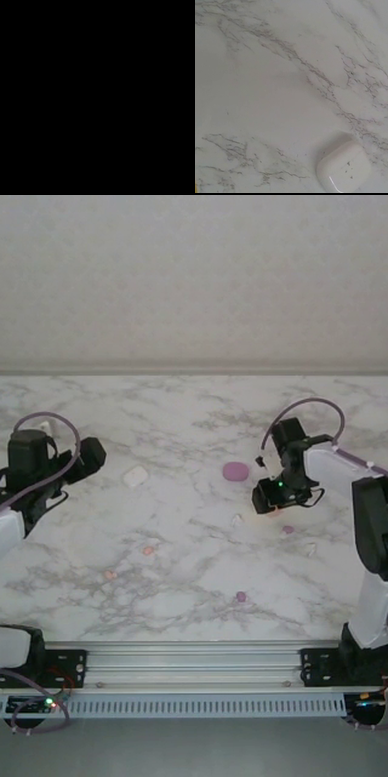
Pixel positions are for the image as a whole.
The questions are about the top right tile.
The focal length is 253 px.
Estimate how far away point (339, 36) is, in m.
0.322
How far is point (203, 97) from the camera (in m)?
0.221
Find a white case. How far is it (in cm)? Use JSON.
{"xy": [342, 170], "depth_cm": 24.4}
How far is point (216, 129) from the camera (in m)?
0.219
